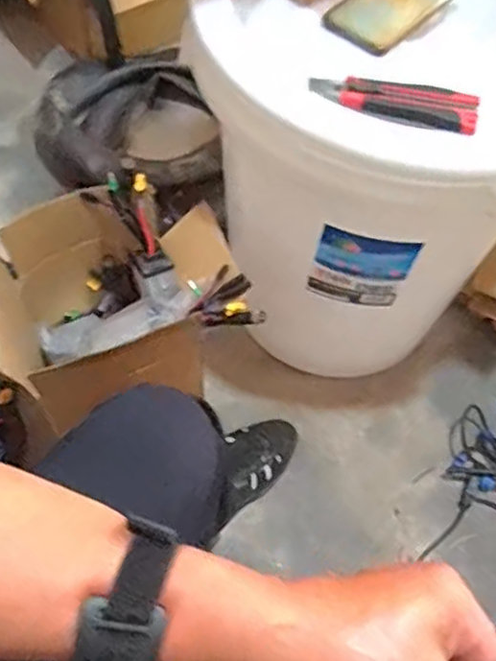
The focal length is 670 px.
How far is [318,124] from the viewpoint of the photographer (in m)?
0.616

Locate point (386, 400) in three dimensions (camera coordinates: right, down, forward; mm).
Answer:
(210, 106, 1005)

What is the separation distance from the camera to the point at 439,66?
0.627 m

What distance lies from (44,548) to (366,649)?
14.1 centimetres

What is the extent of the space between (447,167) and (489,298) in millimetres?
528

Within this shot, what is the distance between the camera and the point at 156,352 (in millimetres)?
711

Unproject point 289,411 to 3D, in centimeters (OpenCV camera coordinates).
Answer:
(6.3, 12.2, 100.4)

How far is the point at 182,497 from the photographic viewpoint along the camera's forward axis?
0.502 metres

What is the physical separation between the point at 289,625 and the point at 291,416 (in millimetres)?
720

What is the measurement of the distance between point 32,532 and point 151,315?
461 millimetres

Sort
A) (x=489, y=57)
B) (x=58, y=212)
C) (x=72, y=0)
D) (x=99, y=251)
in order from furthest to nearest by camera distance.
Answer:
(x=72, y=0) → (x=99, y=251) → (x=58, y=212) → (x=489, y=57)

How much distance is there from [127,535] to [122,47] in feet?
3.973

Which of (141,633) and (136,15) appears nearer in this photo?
(141,633)

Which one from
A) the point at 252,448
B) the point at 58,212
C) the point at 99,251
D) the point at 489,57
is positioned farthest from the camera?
the point at 252,448

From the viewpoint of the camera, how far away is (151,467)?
49.9cm

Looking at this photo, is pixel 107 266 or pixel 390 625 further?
pixel 107 266

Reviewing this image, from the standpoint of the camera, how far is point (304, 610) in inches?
11.06

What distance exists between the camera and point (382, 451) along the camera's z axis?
97.3cm

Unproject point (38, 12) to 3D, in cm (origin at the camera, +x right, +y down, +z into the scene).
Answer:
(-39.9, -60.6, 128.9)

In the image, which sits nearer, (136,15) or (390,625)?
(390,625)

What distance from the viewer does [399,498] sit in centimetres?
94.6

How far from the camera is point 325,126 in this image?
2.013ft

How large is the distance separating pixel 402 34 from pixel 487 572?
0.690 m
